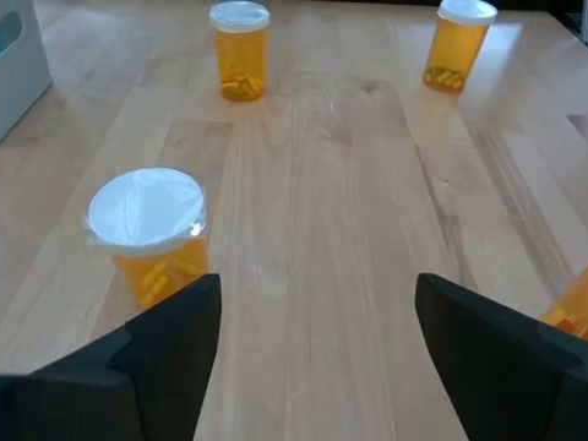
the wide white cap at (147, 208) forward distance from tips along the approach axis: 2.1 inches
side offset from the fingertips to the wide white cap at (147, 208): left 2.5 inches
